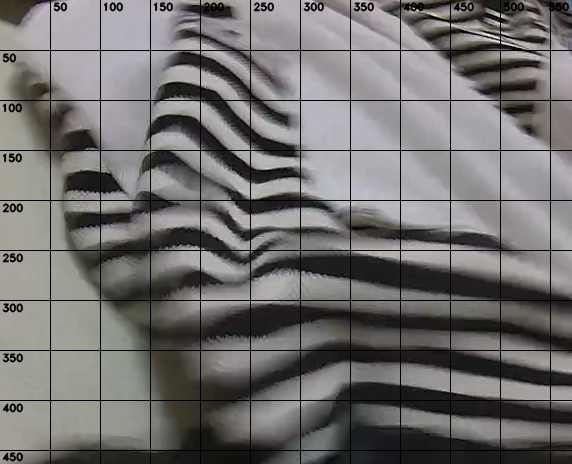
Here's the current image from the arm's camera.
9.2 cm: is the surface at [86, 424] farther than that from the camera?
Yes.
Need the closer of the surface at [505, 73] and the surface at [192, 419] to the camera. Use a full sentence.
In this photo, of the surface at [505, 73] and the surface at [192, 419], the one closer to the camera is the surface at [192, 419].
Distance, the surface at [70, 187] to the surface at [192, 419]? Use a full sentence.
A straight line from the surface at [70, 187] to the surface at [192, 419] would be 8.5 cm long.
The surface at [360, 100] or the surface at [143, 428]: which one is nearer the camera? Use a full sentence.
Between the surface at [360, 100] and the surface at [143, 428], the lens is nearest to the surface at [143, 428].
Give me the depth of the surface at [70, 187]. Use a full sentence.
From the lens, the surface at [70, 187] is about 16.3 cm away.
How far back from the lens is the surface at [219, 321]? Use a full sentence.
The distance from the camera to the surface at [219, 321] comes out to 11.8 cm.
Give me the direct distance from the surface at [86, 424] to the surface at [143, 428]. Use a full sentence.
The distance separating the surface at [86, 424] and the surface at [143, 428] is roughly 1.7 cm.
